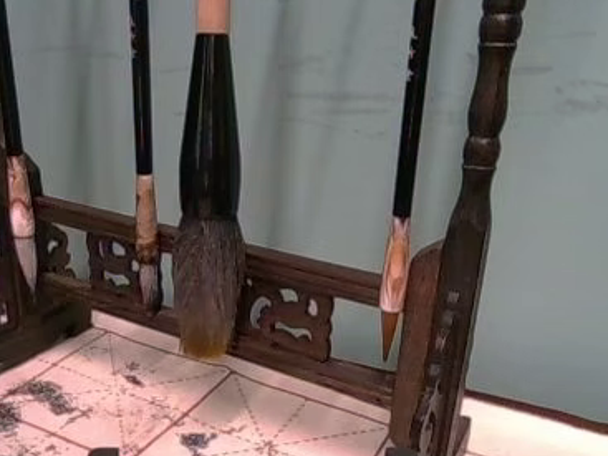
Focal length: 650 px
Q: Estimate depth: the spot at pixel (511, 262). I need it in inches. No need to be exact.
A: 14 inches from the camera.
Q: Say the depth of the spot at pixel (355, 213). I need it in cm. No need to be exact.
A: I'd estimate 39 centimetres.
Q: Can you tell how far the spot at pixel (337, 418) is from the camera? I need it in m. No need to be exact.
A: It's 0.34 metres away.
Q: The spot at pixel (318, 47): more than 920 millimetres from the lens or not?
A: No.
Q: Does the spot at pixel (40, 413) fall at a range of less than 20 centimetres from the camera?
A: No.
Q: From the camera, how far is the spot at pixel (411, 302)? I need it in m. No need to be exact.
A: Approximately 0.25 metres.
